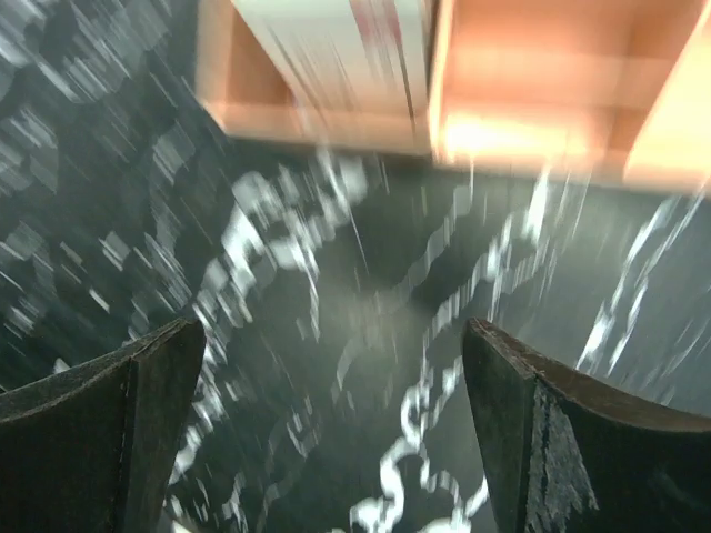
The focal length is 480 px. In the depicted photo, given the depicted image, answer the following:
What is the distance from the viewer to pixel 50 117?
292 millimetres

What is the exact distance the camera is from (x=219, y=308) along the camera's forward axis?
0.940 ft

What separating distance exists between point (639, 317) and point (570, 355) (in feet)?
0.128

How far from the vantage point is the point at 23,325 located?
1.035 ft

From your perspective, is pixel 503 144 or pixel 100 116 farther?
pixel 100 116

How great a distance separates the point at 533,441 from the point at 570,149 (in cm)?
18.9

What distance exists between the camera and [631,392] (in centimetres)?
24.8

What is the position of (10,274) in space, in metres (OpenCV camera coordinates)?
(-0.226, 0.005, 0.313)

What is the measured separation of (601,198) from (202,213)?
0.216 m

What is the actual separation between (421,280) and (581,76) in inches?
5.01

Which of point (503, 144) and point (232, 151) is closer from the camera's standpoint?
point (503, 144)

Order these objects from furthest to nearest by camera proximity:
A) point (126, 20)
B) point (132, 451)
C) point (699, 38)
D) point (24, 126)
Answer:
point (24, 126) > point (126, 20) > point (699, 38) > point (132, 451)

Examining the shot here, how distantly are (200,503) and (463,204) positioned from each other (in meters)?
0.248

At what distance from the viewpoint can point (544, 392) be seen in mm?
86

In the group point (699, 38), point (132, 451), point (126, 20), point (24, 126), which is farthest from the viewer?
point (24, 126)

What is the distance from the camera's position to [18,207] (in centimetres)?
30.5

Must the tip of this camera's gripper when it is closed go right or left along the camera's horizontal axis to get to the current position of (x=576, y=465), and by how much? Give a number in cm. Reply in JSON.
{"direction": "right", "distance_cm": 4.2}

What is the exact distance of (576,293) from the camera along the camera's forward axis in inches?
9.74

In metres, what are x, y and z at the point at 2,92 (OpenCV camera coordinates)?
(-0.219, -0.108, 0.297)

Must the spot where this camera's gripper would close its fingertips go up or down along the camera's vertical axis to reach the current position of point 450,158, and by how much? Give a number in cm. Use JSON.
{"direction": "up", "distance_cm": 7.5}

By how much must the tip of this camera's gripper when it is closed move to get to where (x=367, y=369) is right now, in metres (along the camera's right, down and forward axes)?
(0.015, 0.039, 0.125)

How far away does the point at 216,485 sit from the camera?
0.993ft

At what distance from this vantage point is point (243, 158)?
272 millimetres

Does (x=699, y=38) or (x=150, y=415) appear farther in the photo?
(x=699, y=38)

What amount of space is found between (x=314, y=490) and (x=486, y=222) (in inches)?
7.39

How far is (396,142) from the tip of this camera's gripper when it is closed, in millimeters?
139

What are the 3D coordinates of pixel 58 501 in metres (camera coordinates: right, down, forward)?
(-0.047, 0.037, 0.076)
